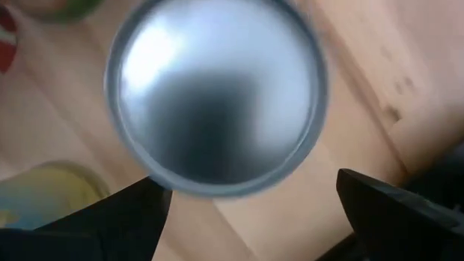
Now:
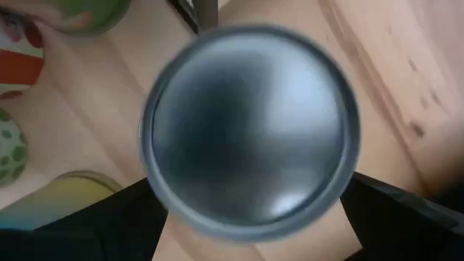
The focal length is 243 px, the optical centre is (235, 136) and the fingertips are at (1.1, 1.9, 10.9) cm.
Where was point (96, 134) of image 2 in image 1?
[73, 124]
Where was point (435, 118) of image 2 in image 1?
[409, 103]
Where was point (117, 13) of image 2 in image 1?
[93, 1]
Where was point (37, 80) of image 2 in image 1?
[9, 68]
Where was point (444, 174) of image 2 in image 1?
[421, 156]
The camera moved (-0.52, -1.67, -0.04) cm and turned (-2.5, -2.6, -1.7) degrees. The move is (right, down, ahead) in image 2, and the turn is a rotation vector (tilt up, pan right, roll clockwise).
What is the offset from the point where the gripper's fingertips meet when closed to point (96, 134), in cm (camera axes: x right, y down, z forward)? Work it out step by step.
Same point in image 1: (73, 124)
Lens distortion: small
Corrected for the turn = (73, 124) rotated by (2.5, 2.6, 1.7) degrees = (89, 109)
Shift in y = 109 - 134 = -25 px
Pixels from centre = 109 - 136 = -27 px
Depth = (focal length * move down - pixels from centre * move ahead) / shift = (243 * (-1.67) - (-27) * (-0.04)) / (-25) = (-405.81 - 1.08) / (-25) = -406.89 / (-25) = 16.3 cm
Right of the camera = (x - centre x) * depth / focal length = (96 - 235) * 16.3 / 243 = -9.3 cm
Down from the camera = (y - centre y) * depth / focal length = (134 - 136) * 16.3 / 243 = -0.1 cm
From the fingertips = (right, down, depth) - fingertips = (-9.3, -0.1, 16.3) - (1.1, 1.9, 10.9) = (-10.4, -2.0, 5.4) cm
If I closed now, would that point be between the fingertips? no
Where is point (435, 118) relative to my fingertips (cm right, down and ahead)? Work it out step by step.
Same point in image 1: (409, 103)
Lens distortion: small
Corrected for the turn = (409, 103) rotated by (2.5, 2.6, 1.7) degrees = (429, 96)
Shift in y = 96 - 118 = -22 px
Pixels from centre = 96 - 136 = -40 px
Depth = (focal length * move down - pixels from centre * move ahead) / shift = (243 * (-1.67) - (-40) * (-0.04)) / (-22) = (-405.81 - 1.6) / (-22) = -407.41 / (-22) = 18.5 cm
Right of the camera ≈ 15.4 cm
Down from the camera ≈ -1.3 cm
From the fingertips = (right, down, depth) - fingertips = (15.4, -1.3, 18.5) - (1.1, 1.9, 10.9) = (14.3, -3.2, 7.6) cm
If I closed now, would that point be between the fingertips? no
